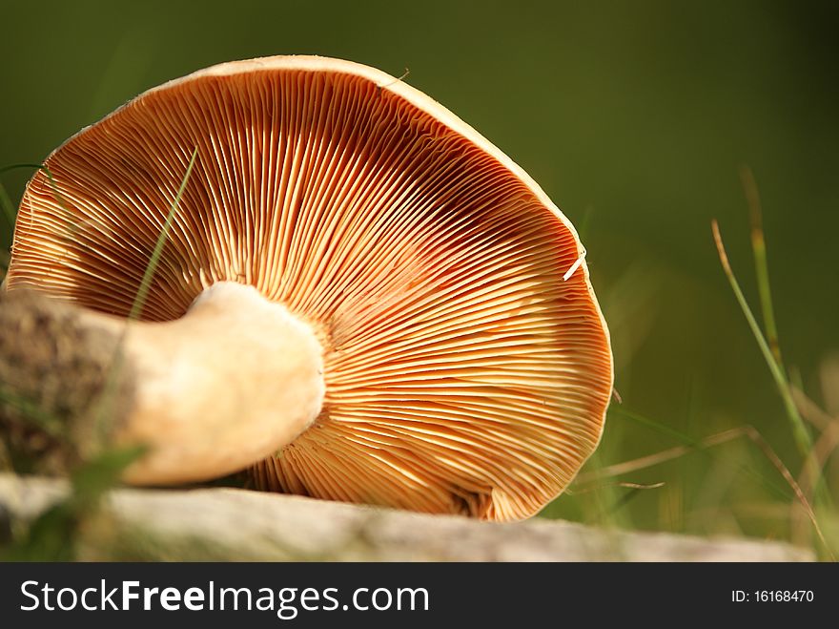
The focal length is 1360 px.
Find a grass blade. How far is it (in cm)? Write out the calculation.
Location: (767, 352)
Opposite edges: (711, 222), (808, 453)
Size in the image = √((808 − 711)² + (453 − 222)²) = 251 px
True size ≈ 3.6 cm
Depth = focal length × true size / size in the image = 1360 × 3.6 / 251 = 19.5 cm
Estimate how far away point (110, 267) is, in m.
0.218
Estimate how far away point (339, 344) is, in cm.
20.2
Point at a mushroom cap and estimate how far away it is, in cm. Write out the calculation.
Location: (351, 266)
Opposite edges: (98, 123), (599, 424)
Size in the image = √((599 − 98)² + (424 − 123)²) = 584 px
True size ≈ 8.8 cm
Depth = focal length × true size / size in the image = 1360 × 8.8 / 584 = 20.5 cm
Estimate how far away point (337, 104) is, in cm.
19.4
